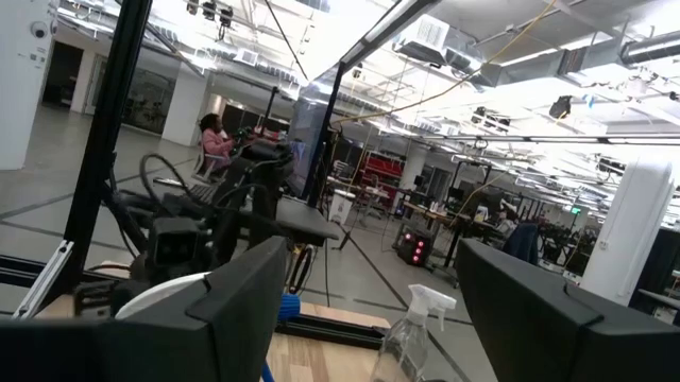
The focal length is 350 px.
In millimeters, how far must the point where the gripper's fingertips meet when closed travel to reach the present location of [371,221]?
5941

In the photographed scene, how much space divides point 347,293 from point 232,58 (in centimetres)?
398.5

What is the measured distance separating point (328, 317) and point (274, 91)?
4.83 m

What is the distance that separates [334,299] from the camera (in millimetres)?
3191

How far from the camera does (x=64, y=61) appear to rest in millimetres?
5186

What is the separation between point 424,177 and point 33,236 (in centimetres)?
485.2

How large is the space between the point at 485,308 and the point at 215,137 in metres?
4.93

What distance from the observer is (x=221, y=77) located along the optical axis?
5.40 metres

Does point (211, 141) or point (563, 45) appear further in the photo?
point (211, 141)

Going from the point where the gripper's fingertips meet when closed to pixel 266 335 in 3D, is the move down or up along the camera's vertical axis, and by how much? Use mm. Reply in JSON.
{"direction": "down", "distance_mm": 18}

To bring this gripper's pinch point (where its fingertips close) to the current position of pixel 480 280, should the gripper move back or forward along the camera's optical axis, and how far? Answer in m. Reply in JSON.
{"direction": "back", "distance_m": 0.020}

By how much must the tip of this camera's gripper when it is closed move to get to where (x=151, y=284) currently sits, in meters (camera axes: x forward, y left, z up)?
(0.251, 0.208, -0.077)

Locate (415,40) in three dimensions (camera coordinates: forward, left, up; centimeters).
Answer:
(371.4, -81.2, 164.6)

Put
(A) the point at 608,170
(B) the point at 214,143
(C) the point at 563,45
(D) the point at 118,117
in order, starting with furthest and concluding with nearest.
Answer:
(A) the point at 608,170 → (B) the point at 214,143 → (C) the point at 563,45 → (D) the point at 118,117

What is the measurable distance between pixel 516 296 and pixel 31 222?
366.8 centimetres

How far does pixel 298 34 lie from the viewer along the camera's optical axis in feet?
16.14

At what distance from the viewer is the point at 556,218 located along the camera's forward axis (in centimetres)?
537.1

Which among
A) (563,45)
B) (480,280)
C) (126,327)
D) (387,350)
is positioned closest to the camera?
(126,327)

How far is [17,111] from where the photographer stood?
347.2 centimetres

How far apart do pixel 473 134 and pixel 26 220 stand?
557.2 centimetres

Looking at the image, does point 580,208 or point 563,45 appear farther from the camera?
point 580,208

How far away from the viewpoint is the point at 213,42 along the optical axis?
5.28 metres

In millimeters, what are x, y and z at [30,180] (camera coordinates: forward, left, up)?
(3577, 3230, 132)

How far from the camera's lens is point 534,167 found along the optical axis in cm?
552.3

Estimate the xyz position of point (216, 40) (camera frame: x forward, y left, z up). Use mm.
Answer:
(5214, 1882, 2314)

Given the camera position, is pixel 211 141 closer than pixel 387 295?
No

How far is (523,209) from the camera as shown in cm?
543.9
